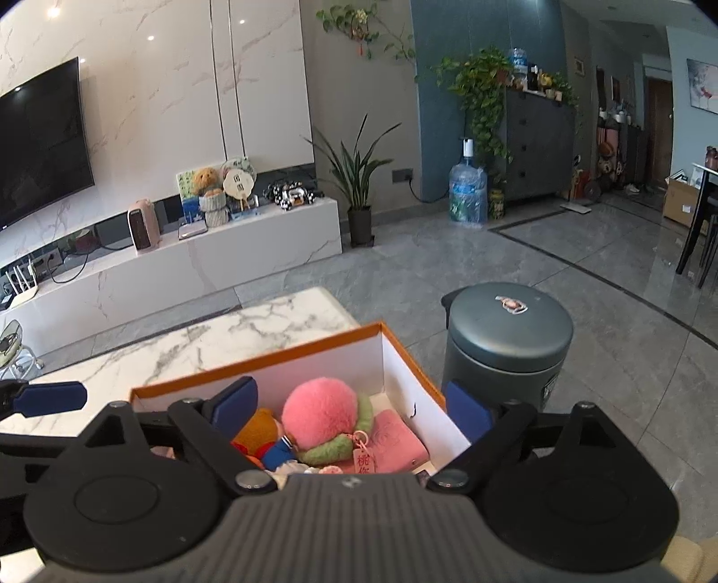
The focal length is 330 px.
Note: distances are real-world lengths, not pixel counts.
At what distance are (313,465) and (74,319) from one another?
164.1 cm

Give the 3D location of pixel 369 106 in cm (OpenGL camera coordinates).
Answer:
(9.3, 119.3, -179.6)

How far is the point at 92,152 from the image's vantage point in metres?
1.167

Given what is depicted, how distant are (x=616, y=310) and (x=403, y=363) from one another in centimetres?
140.7

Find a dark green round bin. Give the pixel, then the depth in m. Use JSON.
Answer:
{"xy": [507, 341], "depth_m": 0.508}

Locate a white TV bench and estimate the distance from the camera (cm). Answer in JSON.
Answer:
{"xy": [179, 264], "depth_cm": 143.1}

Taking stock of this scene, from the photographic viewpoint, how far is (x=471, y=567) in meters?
0.034

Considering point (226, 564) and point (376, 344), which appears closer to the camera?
point (226, 564)

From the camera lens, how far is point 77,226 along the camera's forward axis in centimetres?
127.9

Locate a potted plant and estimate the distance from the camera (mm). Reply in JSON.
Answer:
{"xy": [359, 188], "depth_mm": 1776}

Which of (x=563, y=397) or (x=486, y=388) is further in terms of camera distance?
(x=563, y=397)

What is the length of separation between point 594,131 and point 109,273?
197.16 inches

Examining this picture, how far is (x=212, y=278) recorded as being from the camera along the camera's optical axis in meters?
1.545

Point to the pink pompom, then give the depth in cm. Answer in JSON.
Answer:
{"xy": [321, 412], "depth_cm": 31.1}

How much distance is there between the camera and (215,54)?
1.253 metres

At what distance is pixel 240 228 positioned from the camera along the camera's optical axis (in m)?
1.514

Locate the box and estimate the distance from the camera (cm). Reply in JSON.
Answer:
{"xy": [314, 347], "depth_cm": 35.3}

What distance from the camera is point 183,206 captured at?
154.1 centimetres

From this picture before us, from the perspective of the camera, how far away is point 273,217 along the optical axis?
1571 mm

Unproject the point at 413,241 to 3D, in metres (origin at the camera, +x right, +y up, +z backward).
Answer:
(0.345, 0.360, -1.936)

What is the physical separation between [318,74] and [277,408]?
1.863 metres

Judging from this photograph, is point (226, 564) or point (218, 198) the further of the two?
point (218, 198)

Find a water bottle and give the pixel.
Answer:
(469, 190)
